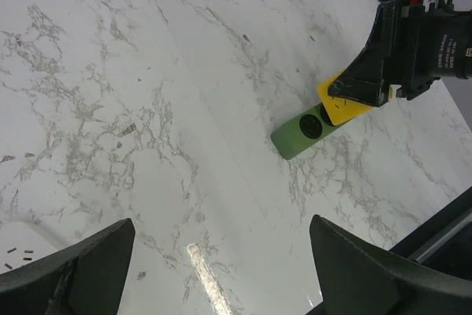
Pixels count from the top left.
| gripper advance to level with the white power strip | 5.5 cm. |
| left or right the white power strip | Left. |
